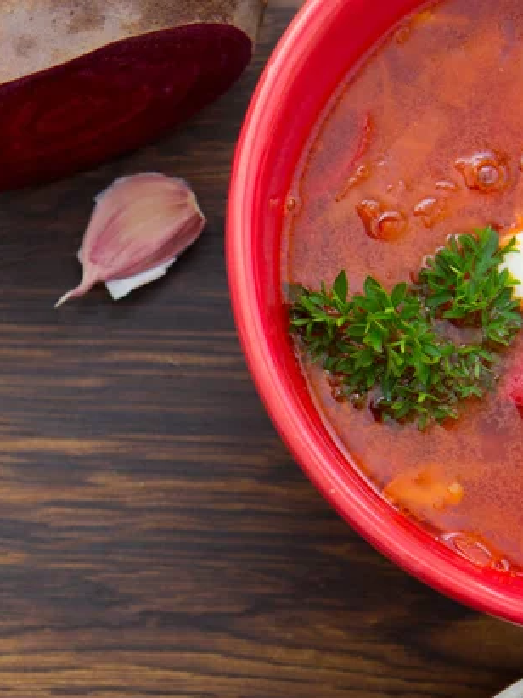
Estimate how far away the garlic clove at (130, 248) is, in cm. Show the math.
Edges: (56, 308), (188, 184)
True size ≈ 4.1 cm
Apparent size = √((188 - 56)² + (308 - 184)²) = 181 px
Focal length ≈ 2120 px
Distance from the camera = focal length × true size / apparent size = 2120 × 4.1 / 181 = 48.0 cm
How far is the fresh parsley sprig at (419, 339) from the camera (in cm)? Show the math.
Edges: (288, 321), (516, 251)
True size ≈ 4.9 cm
Apparent size = √((516 - 288)² + (321 - 251)²) = 239 px
Distance from the camera = focal length × true size / apparent size = 2120 × 4.9 / 239 = 43.5 cm
